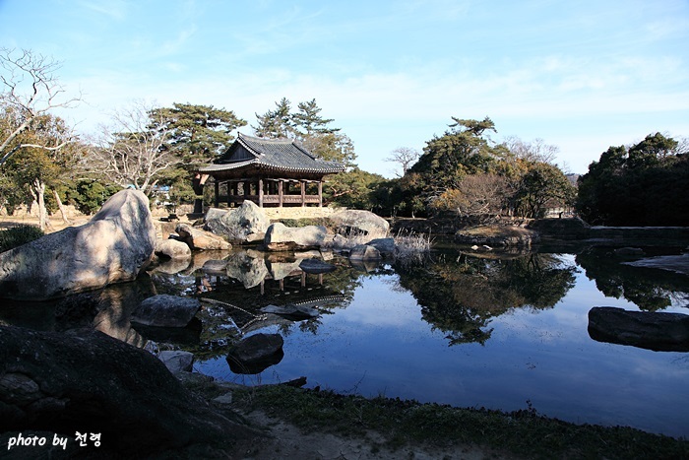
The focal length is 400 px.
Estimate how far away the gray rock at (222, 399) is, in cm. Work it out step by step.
Opposite edges: (213, 400), (232, 393)
Actual size ≈ 19.9 cm
Size in pixels = √((232 - 213)² + (400 - 393)²) = 20 px
Depth = focal length × actual size / size in pixels = 400 × 19.9 / 20 = 398.0 cm
